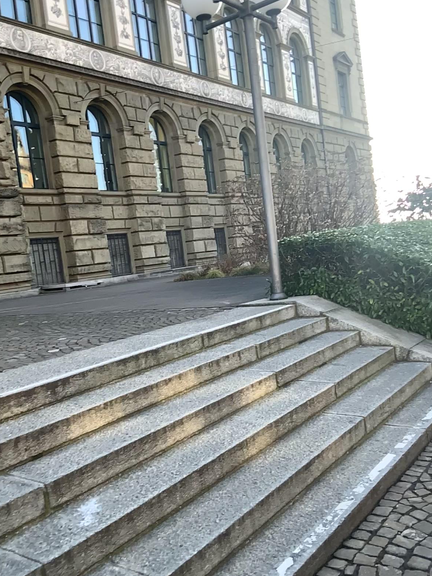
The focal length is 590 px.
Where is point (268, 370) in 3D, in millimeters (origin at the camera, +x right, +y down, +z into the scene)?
(419, 660, 4699)

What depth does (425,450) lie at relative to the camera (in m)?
4.00

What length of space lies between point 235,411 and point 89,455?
1.25 meters

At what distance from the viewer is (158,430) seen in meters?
3.52

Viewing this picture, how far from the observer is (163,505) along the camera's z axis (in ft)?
9.68

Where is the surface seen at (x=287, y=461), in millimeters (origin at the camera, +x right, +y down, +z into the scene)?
(426, 1031, 3496)

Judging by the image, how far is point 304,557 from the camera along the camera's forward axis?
2688mm

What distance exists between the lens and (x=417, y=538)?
2.95m

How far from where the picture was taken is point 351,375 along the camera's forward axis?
4916 mm

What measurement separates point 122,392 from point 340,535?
1571mm

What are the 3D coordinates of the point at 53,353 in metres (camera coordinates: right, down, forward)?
(-1.30, 0.53, 4.65)

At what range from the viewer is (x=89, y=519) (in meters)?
2.62

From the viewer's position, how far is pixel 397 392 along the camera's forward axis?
4.80m

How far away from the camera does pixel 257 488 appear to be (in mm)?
3150
